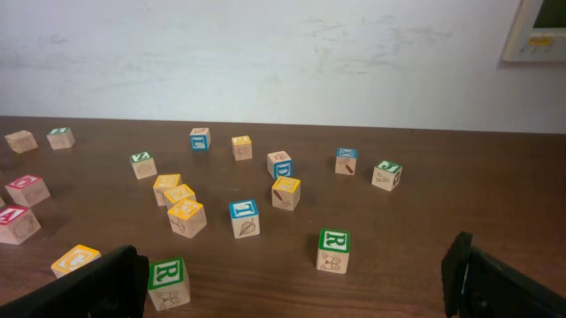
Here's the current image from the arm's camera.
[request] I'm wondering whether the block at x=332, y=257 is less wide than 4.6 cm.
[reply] Yes.
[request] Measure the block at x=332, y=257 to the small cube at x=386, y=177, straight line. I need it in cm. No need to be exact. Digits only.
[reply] 18
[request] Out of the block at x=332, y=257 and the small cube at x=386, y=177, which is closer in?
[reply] block
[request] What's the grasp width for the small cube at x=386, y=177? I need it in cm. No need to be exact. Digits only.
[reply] 4
